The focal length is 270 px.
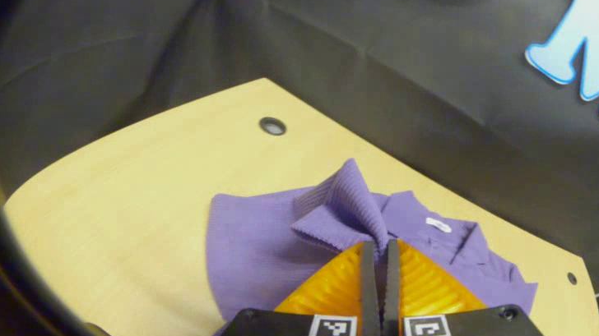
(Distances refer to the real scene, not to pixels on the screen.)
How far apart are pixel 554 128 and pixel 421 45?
0.38 m

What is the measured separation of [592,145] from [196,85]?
4.363 ft

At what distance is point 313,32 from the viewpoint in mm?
602

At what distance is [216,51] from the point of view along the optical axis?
85.5 cm

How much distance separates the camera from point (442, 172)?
0.56 meters

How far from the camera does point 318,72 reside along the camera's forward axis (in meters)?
0.64

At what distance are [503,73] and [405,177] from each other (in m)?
0.35

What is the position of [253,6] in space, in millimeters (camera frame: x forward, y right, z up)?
(683, -191, 556)

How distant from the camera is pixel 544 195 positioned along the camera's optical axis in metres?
0.42

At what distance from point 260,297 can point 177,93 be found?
1.12m

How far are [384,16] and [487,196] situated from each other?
566 mm

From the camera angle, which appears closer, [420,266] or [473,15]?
[420,266]

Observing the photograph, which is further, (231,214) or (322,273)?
(231,214)

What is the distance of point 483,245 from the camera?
0.40 m

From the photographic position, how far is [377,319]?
0.217 ft

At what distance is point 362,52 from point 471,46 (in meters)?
0.26

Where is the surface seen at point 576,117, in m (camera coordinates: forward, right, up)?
(0.312, 0.573, 0.099)

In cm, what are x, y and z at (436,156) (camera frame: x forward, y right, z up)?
(55.4, 31.7, 2.5)

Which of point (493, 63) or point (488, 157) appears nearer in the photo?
point (493, 63)

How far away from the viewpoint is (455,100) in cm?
47.5

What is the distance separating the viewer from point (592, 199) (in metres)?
0.34
